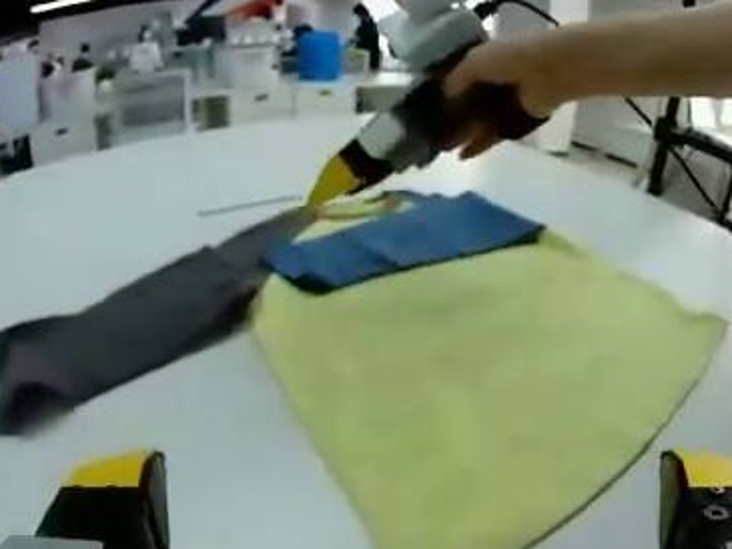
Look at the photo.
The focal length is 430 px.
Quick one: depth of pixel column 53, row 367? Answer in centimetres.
25.1 centimetres
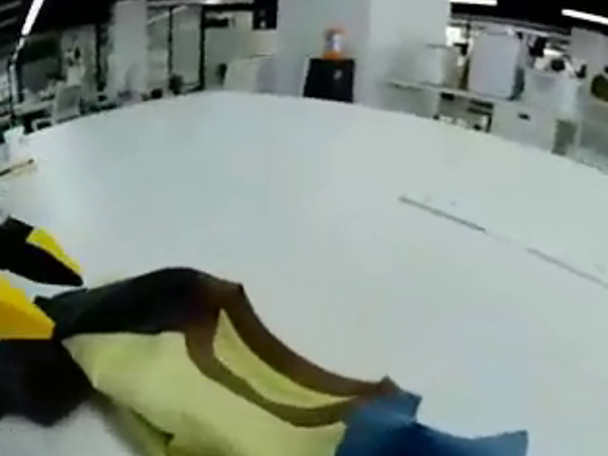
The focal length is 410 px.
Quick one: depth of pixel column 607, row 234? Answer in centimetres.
43.7 centimetres
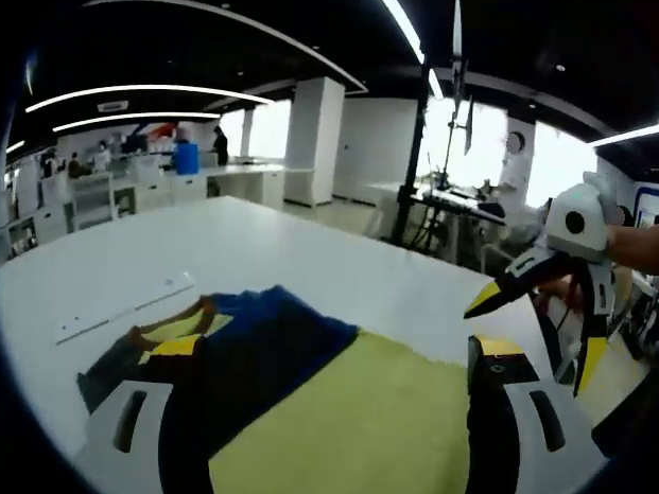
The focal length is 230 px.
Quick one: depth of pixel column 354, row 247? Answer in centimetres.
55.1 centimetres
